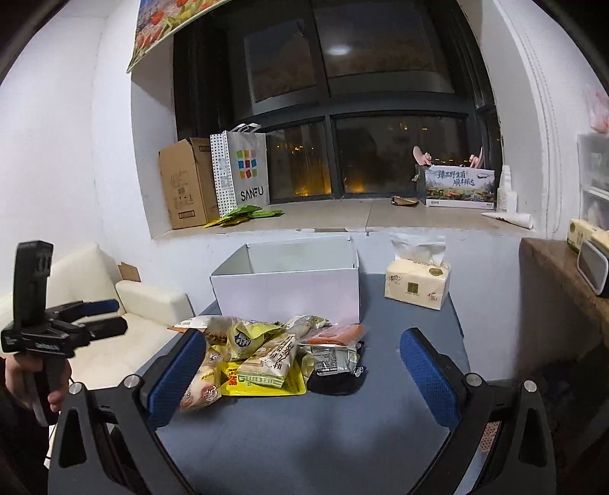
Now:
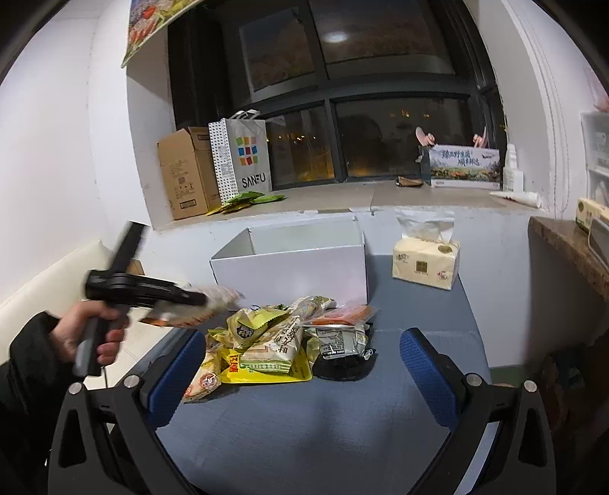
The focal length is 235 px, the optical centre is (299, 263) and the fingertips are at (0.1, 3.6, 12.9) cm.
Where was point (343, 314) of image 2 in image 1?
[336, 334]
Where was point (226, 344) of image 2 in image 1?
[225, 356]
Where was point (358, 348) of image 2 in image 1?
[350, 366]
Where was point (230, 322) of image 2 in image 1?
[228, 332]
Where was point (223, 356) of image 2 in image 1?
[222, 369]
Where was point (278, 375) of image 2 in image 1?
[273, 388]
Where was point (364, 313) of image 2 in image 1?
[356, 333]
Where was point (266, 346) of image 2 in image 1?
[262, 361]
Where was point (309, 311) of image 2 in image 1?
[304, 330]
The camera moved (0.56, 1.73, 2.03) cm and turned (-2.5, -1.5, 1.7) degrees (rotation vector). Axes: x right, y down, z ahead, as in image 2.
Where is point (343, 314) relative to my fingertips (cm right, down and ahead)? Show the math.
In image 1: (336, 334)
Lens distortion: small
With the camera's turn undone = (336, 334) rotated by (2.5, 1.5, -1.7) degrees = (344, 322)
Disparity in y = 322 - 314 = 8 px, too small to triangulate
Estimated depth ≈ 30.4 cm
Right of the camera ≈ 5.7 cm
Down from the camera ≈ 6.9 cm
From the fingertips = (right, down, depth) - fingertips = (5.7, 6.9, 30.4) - (0.1, 3.6, 12.9) = (5.6, 3.3, 17.5) cm
Between the fingers? no
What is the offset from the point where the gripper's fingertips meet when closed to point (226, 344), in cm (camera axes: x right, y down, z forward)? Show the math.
In image 1: (225, 356)
Lens distortion: small
With the camera's turn undone = (225, 356) rotated by (2.5, 1.5, -1.7) degrees = (235, 346)
Disparity in x = 235 - 226 = 9 px, too small to triangulate
Estimated depth ≈ 32.0 cm
Right of the camera ≈ -10.8 cm
Down from the camera ≈ 11.9 cm
From the fingertips = (right, down, depth) - fingertips = (-10.8, 11.9, 32.0) - (0.1, 3.6, 12.9) = (-10.9, 8.3, 19.1) cm
Between the fingers? no
